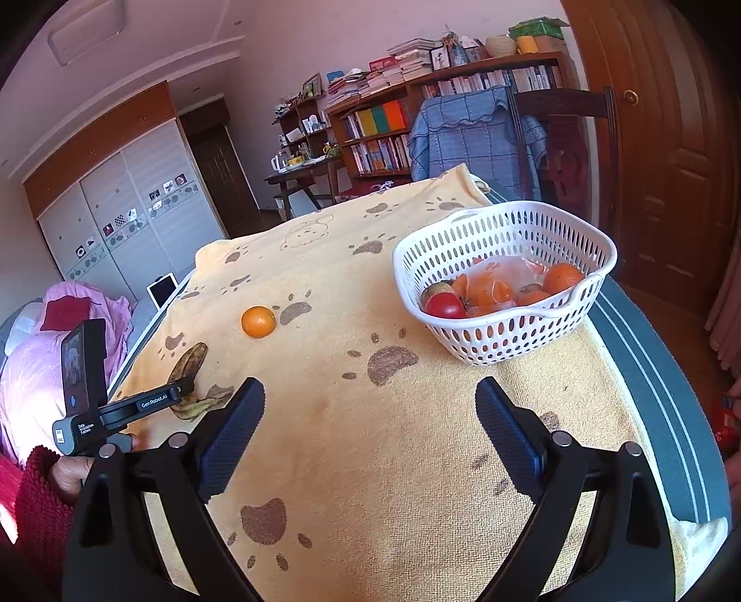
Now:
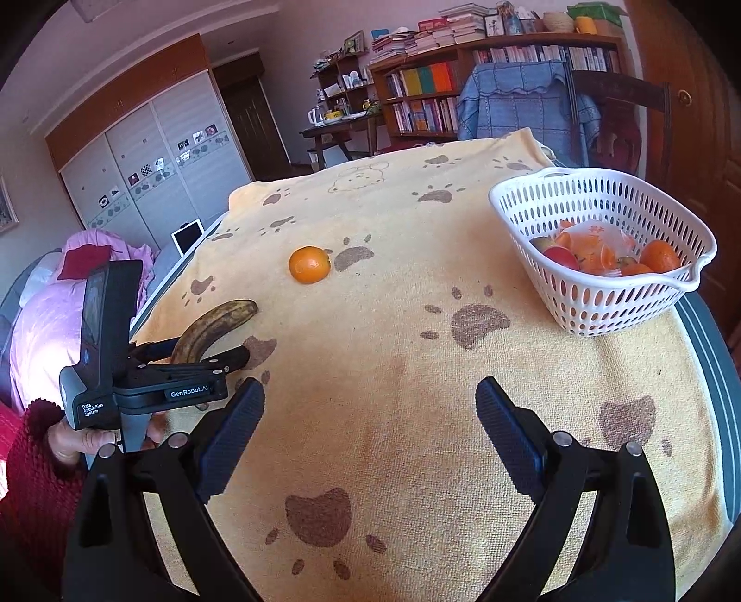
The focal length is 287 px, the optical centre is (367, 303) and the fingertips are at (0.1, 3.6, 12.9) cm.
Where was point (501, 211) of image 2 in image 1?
[400, 267]
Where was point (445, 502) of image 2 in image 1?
[354, 507]
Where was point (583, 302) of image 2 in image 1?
[466, 340]
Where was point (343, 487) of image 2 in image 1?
[280, 497]
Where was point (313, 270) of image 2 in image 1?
[260, 327]
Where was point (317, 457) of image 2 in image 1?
[261, 476]
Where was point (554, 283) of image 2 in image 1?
[436, 330]
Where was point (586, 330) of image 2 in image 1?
[485, 359]
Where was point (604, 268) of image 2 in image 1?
[496, 302]
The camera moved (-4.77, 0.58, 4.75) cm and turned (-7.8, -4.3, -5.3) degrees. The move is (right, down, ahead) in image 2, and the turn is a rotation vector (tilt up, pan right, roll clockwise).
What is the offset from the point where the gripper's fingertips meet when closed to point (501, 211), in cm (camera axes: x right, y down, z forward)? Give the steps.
In image 1: (400, 267)
Lens distortion: too large to triangulate
Depth ≈ 17.2 cm
Right of the camera ≈ 9.1 cm
Down from the camera ≈ -6.2 cm
Offset = (right, down, depth) − fingertips = (9.1, -6.2, 17.2) − (0.1, 3.6, 12.9) = (9.0, -9.8, 4.3) cm
Would closing now pinch that exact spot? no
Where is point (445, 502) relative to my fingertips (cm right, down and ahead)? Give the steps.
In image 1: (354, 507)
Lens distortion: too large to triangulate
Depth ≈ 11.8 cm
Right of the camera ≈ 4.1 cm
Down from the camera ≈ 10.3 cm
Offset = (right, down, depth) − fingertips = (4.1, 10.3, 11.8) − (0.1, 3.6, 12.9) = (4.0, 6.7, -1.1) cm
Would closing now pinch that exact spot? no
